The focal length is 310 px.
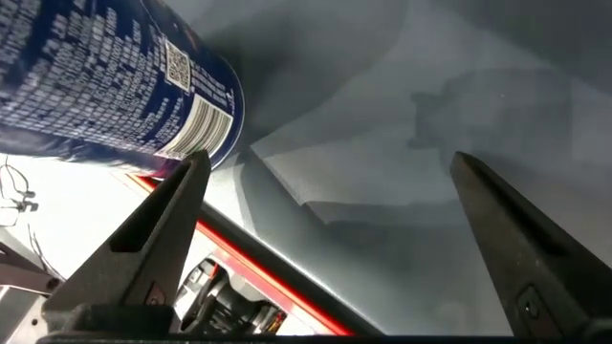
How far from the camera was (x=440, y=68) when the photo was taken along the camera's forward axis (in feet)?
0.450

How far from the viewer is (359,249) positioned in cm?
13.4

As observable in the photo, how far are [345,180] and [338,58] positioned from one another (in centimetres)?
5.6

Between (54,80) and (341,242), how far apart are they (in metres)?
0.110

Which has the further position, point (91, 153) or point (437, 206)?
point (437, 206)

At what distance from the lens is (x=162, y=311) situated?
66 millimetres

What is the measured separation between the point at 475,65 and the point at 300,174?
90 millimetres

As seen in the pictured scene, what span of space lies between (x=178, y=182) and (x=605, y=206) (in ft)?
0.532

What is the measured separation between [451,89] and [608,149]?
0.065 m

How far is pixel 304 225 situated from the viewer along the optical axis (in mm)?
138

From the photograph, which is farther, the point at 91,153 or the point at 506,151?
the point at 506,151

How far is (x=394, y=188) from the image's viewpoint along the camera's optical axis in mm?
135

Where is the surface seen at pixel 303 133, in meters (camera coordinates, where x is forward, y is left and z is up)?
(0.143, 0.000, 0.018)

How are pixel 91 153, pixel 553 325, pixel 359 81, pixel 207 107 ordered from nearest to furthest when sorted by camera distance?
1. pixel 553 325
2. pixel 91 153
3. pixel 207 107
4. pixel 359 81

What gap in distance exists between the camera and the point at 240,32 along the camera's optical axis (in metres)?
0.153

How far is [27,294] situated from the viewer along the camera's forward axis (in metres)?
0.315

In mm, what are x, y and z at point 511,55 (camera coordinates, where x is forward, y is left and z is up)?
(134, -89, 50)

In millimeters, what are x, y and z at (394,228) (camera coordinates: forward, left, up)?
(133, -39, -24)

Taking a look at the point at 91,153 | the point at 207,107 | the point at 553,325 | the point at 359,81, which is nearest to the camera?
the point at 553,325

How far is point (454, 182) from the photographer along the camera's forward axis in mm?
123

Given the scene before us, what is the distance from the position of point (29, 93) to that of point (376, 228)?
11.9cm

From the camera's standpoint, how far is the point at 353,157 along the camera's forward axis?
138 millimetres

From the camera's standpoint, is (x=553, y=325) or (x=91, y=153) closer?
(x=553, y=325)
